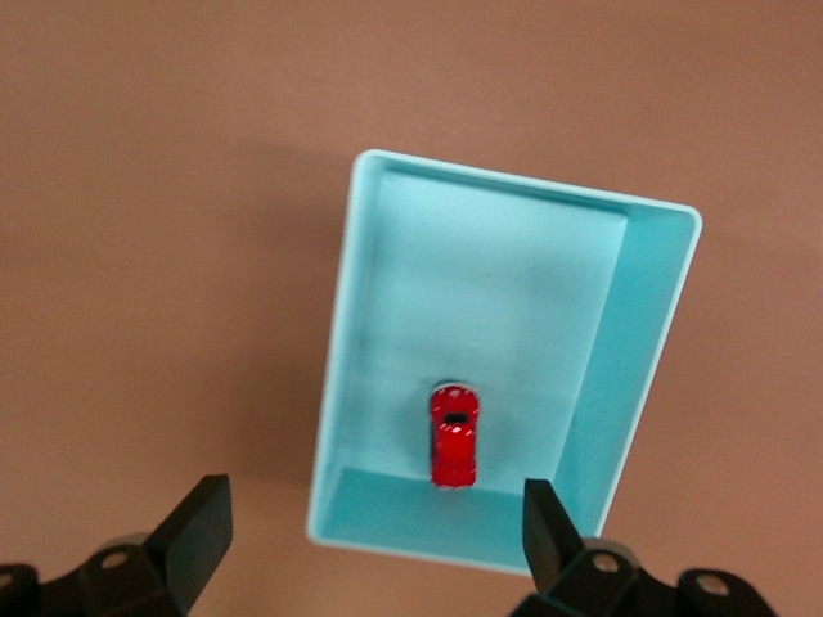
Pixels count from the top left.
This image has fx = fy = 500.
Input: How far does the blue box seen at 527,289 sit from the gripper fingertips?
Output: 31.6 cm
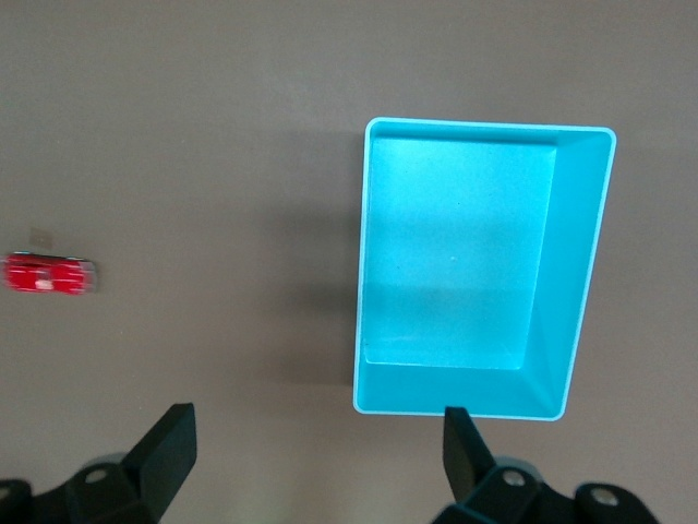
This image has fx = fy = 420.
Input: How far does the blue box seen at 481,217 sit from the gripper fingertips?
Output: 40.8 cm
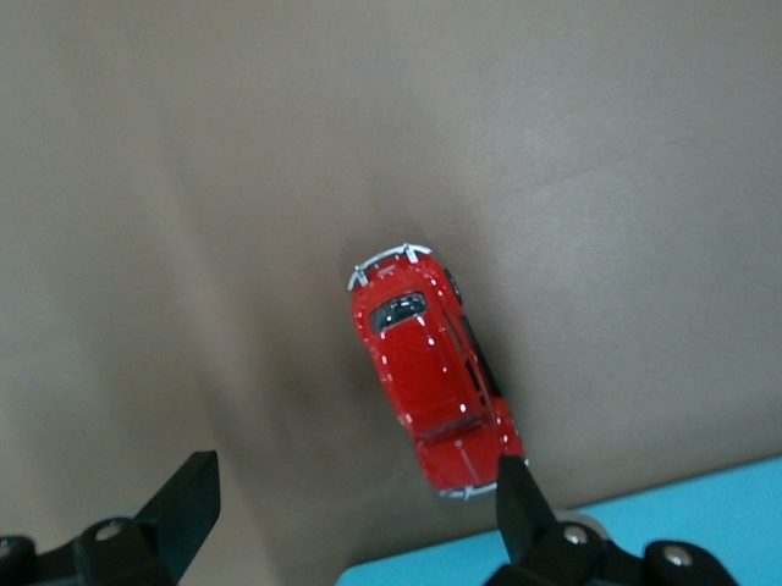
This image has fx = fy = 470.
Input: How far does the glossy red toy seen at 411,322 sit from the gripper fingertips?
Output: 5.5 cm
